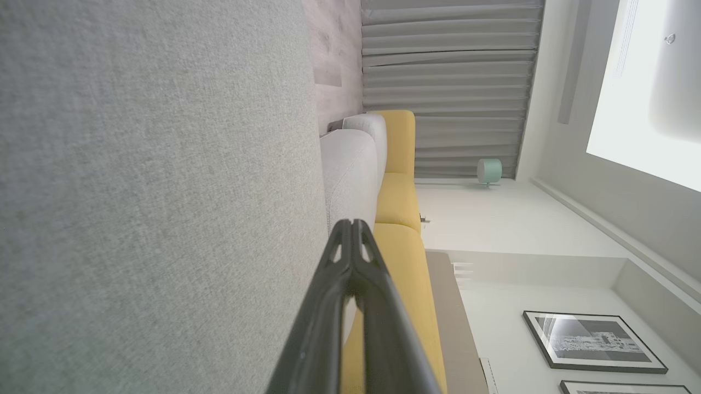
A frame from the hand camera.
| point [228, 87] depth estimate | 180mm |
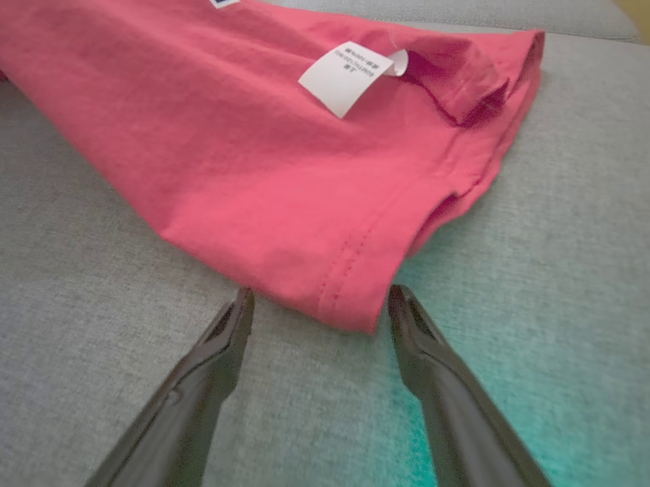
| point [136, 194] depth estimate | 133mm |
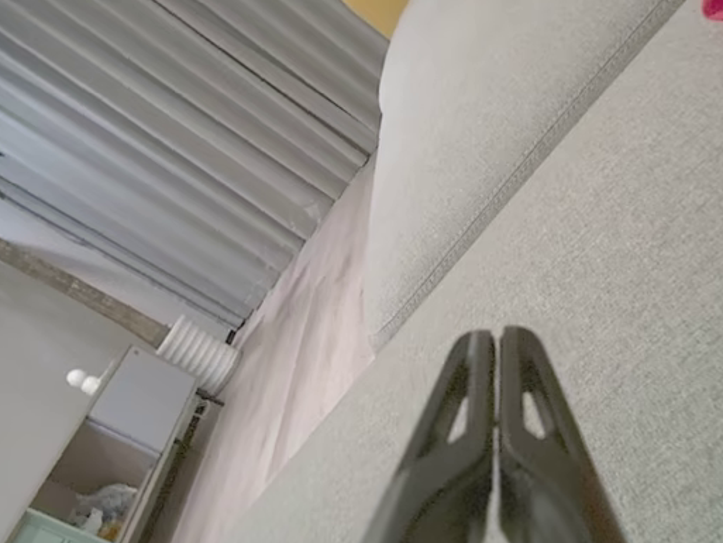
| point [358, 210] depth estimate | 3189mm |
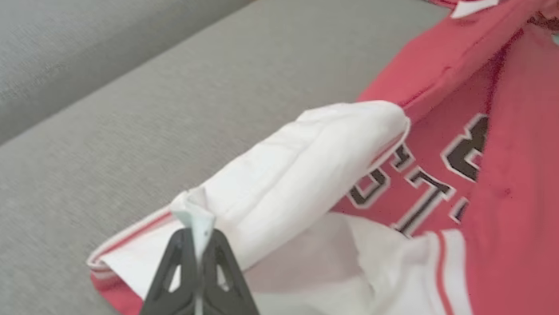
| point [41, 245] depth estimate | 181mm |
